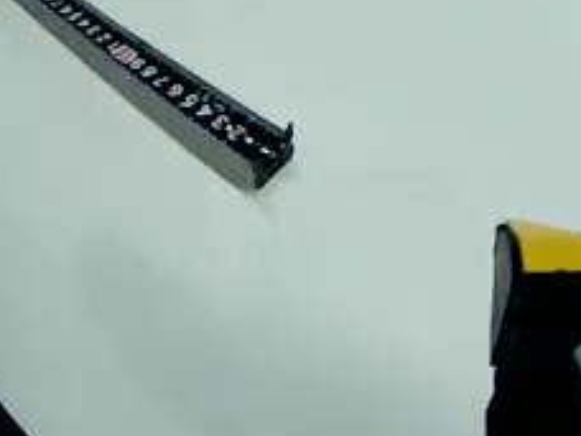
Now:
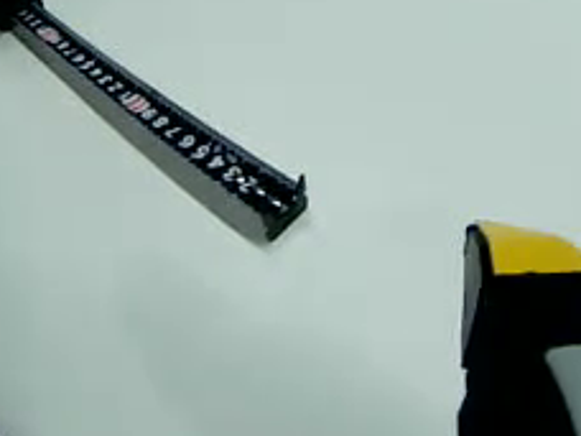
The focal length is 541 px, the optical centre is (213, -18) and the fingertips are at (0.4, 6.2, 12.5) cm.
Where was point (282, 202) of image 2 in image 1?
[271, 150]
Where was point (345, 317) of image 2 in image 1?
[336, 267]
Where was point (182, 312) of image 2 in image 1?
[172, 260]
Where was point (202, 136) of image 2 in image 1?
[190, 85]
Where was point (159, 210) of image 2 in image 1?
[146, 160]
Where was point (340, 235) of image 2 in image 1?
[332, 187]
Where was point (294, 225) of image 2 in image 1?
[282, 172]
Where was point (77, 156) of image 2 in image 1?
[65, 106]
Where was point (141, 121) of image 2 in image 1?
[129, 70]
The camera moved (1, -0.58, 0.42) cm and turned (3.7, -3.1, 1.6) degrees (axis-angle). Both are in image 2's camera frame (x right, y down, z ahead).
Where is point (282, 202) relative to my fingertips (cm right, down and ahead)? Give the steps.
In image 1: (271, 150)
Lens distortion: too large to triangulate
Estimated depth ≈ 20.4 cm
Right of the camera ≈ 2.8 cm
Down from the camera ≈ 8.9 cm
From the fingertips = (right, down, depth) - fingertips = (2.8, 8.9, 20.4) - (0.4, 6.2, 12.5) = (2.4, 2.7, 7.9) cm
Would closing now pinch that exact spot? no
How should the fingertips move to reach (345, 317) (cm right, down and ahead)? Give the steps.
In image 1: (336, 267)
Lens distortion: too large to triangulate
Estimated depth ≈ 17.0 cm
Right of the camera ≈ 4.9 cm
Down from the camera ≈ 12.5 cm
From the fingertips = (right, down, depth) - fingertips = (4.9, 12.5, 17.0) - (0.4, 6.2, 12.5) = (4.5, 6.3, 4.5) cm
Would closing now pinch that exact spot? no
